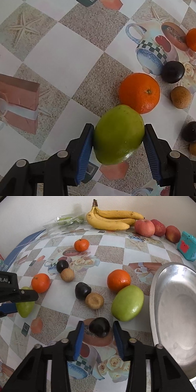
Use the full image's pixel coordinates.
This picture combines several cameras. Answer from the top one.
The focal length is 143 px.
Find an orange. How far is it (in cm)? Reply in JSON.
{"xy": [139, 92], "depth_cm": 12.0}
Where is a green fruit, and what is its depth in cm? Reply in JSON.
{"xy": [119, 135], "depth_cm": 9.5}
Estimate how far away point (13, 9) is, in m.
0.125
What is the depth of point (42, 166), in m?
0.069
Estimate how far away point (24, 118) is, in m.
0.115
